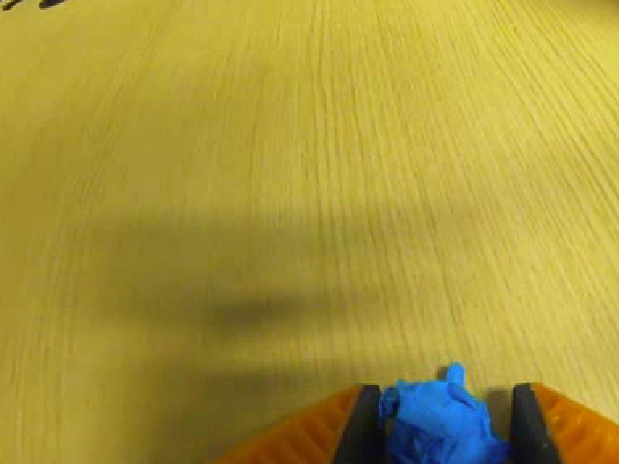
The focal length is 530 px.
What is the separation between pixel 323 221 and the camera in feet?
0.651

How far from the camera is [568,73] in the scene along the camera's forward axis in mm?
228

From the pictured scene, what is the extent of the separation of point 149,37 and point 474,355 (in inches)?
12.50

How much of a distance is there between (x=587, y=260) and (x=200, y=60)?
0.818 ft

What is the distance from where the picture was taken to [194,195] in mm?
222

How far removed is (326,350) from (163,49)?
10.08 inches

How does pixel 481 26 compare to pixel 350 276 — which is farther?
pixel 481 26

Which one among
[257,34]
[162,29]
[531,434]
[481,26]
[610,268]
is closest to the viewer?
[531,434]

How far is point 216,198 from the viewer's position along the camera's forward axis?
218mm

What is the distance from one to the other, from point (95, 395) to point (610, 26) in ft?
1.115

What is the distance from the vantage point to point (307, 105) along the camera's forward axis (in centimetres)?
24.6

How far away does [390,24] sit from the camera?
0.928 feet

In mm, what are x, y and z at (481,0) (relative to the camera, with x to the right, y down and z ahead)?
(104, -169, 287)

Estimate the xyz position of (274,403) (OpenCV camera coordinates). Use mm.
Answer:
(-13, 62, 157)

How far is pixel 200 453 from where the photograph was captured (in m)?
0.151

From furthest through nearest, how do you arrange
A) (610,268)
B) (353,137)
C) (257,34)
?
1. (257,34)
2. (353,137)
3. (610,268)

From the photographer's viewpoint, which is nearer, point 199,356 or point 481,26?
point 199,356

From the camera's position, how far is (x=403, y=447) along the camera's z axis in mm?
124

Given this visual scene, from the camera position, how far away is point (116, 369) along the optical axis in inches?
6.96

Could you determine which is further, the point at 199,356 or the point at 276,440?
the point at 199,356

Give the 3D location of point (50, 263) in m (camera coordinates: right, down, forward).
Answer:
(-0.120, 0.019, 0.216)

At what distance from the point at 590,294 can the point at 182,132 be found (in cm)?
20.3

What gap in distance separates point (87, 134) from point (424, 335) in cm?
22.1
